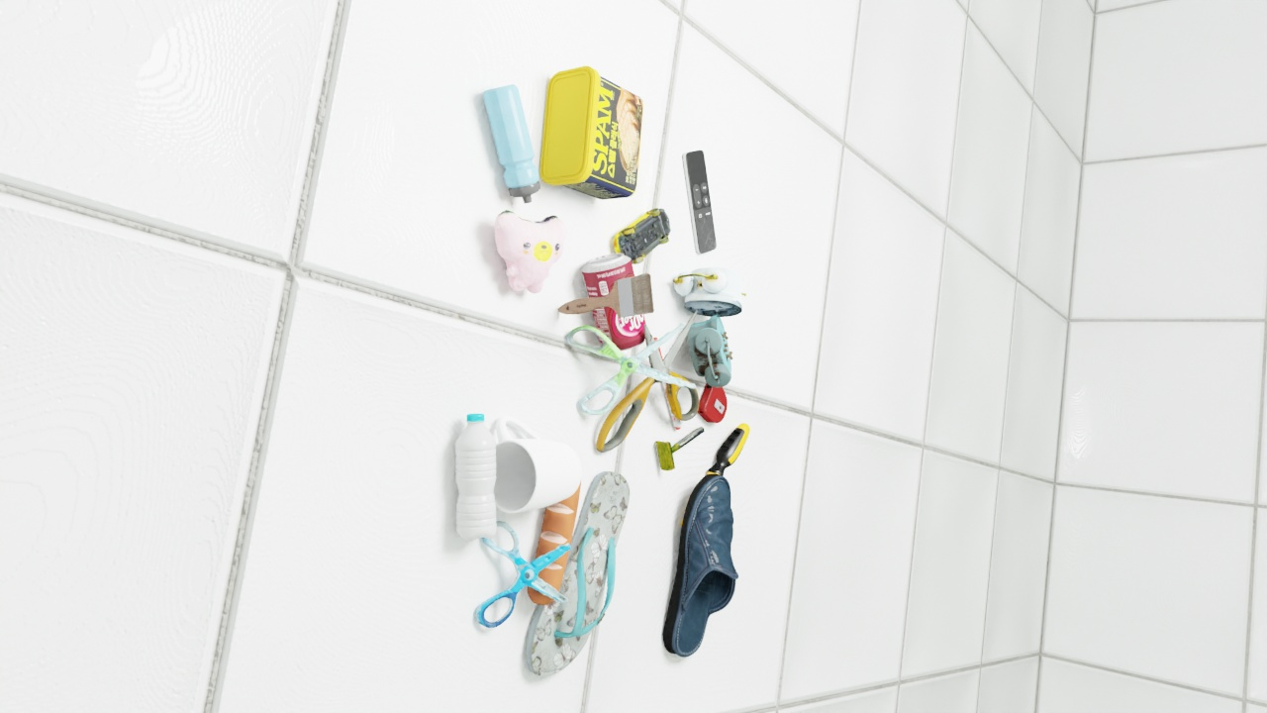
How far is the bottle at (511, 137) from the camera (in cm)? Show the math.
Edges: (498, 87), (527, 202)
True size ~ 13.4 cm
Size in the image = sqrt((527 - 498)**2 + (202 - 87)**2) = 119 px
Focal length ~ 910 px
Depth = focal length * true size / size in the image = 910 * 13.4 / 119 = 102.5 cm
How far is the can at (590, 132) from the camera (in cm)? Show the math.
Edges: (590, 67), (590, 196)
True size ~ 15.6 cm
Size in the image = 196 - 67 = 129 px
Depth = focal length * true size / size in the image = 910 * 15.6 / 129 = 110.0 cm
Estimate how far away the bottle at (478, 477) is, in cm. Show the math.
Edges: (475, 413), (476, 538)
True size ~ 13.7 cm
Size in the image = sqrt((476 - 475)**2 + (538 - 413)**2) = 125 px
Depth = focal length * true size / size in the image = 910 * 13.7 / 125 = 99.7 cm
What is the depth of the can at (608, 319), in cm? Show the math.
Edges: (604, 255), (627, 349)
True size ~ 12.1 cm
Size in the image = sqrt((627 - 604)**2 + (349 - 255)**2) = 97 px
Depth = focal length * true size / size in the image = 910 * 12.1 / 97 = 113.5 cm
